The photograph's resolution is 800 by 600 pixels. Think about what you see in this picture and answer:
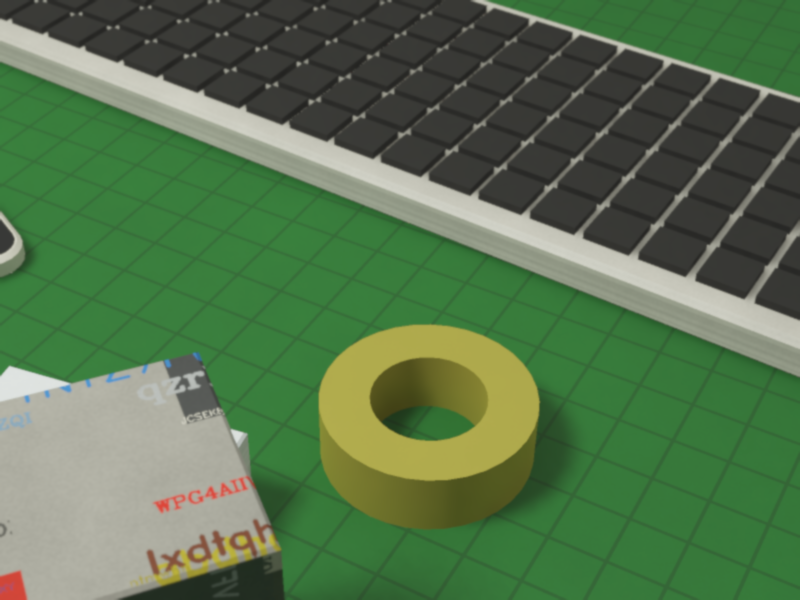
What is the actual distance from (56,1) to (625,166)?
0.24 m

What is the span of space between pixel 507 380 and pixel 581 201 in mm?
91

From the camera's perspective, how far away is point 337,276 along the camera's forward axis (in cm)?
43.2

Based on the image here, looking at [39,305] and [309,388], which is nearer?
[309,388]

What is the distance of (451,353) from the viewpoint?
377 mm

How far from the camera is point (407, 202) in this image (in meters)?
0.45

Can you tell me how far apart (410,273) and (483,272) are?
0.02 metres

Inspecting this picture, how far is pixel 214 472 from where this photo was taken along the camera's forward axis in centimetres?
25.0

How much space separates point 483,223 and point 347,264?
1.80 inches

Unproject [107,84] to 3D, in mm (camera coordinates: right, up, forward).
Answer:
(-108, 79, 498)

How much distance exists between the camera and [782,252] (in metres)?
0.42

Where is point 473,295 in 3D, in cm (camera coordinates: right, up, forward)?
(2.3, 0.1, 42.5)

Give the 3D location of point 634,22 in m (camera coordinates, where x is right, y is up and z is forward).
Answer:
(0.097, 0.115, 0.560)

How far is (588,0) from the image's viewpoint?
1.884 feet

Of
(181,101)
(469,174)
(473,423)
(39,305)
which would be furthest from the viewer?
(181,101)

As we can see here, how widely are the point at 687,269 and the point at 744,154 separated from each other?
69 millimetres

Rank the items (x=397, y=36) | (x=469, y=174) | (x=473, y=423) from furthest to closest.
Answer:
(x=397, y=36), (x=469, y=174), (x=473, y=423)

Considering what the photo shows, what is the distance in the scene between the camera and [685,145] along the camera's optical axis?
46.1 centimetres

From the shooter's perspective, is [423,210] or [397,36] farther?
[397,36]

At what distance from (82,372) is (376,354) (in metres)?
0.09

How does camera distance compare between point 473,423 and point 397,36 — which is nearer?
point 473,423

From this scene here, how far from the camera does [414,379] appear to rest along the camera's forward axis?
380 millimetres

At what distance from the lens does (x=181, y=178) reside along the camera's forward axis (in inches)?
18.57
